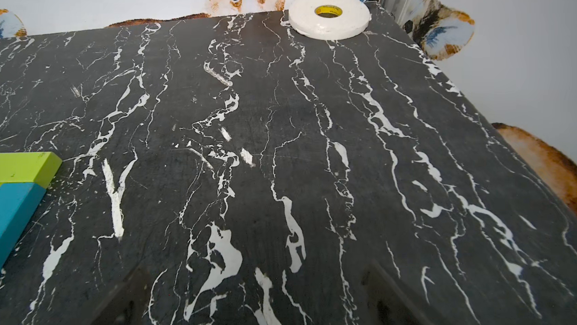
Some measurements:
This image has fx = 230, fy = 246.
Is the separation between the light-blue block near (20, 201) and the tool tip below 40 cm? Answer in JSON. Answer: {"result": true}
